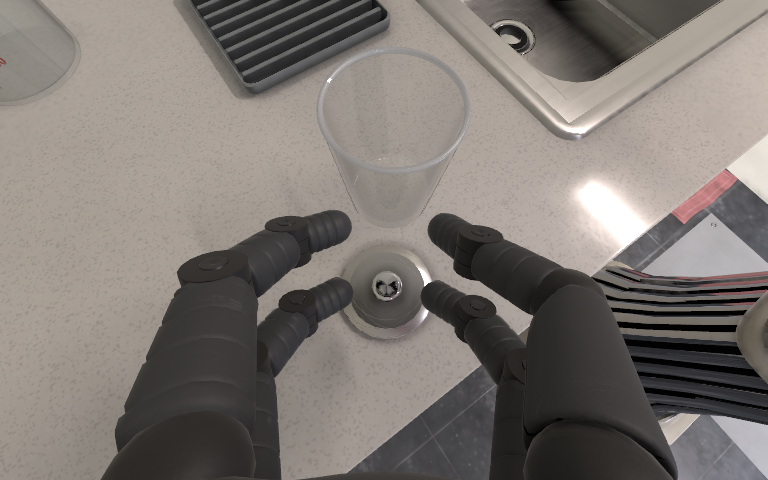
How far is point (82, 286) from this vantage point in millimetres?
206

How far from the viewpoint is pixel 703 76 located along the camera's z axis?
26.6 centimetres

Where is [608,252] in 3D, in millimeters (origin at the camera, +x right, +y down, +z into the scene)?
(173, 10, 214)

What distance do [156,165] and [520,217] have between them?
306 millimetres

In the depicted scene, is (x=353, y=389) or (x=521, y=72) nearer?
(x=353, y=389)

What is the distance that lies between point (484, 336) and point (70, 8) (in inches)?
19.58

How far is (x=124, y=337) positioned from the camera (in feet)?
0.64

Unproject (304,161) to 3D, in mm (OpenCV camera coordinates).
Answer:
(-68, -67, 238)

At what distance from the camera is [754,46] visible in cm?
27.7

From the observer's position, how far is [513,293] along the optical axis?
8.5 cm

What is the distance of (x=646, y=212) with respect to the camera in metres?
0.22

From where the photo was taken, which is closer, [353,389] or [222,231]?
[353,389]

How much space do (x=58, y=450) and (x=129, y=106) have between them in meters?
0.27

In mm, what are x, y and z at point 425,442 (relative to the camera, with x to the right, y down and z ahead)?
(142, 695, 955)

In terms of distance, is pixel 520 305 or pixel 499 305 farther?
pixel 499 305

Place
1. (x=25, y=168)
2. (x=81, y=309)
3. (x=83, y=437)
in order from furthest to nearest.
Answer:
(x=25, y=168), (x=81, y=309), (x=83, y=437)

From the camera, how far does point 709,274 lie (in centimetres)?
112.8

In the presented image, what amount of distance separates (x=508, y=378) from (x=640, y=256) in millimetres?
1468

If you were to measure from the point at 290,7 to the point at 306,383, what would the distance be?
1.119 feet

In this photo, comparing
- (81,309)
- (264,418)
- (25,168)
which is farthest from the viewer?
(25,168)

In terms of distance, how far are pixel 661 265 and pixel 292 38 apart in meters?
1.53

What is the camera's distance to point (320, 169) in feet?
0.77

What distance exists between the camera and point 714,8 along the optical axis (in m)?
0.29
